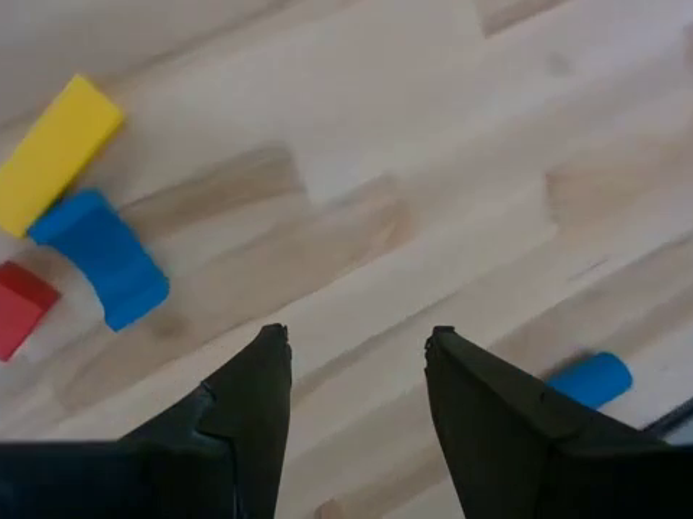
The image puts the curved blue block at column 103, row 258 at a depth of 21.3 centimetres.
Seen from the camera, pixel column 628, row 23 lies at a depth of 29.6 centimetres.
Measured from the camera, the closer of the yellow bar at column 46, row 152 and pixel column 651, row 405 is the yellow bar at column 46, row 152.
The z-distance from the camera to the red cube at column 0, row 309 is 19.0 centimetres.
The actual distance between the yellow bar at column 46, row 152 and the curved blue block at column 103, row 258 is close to 5.2 centimetres.
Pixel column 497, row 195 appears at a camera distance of 29.2 centimetres.
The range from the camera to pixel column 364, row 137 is 25.7 centimetres.
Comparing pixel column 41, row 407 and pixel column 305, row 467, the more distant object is pixel column 305, row 467.
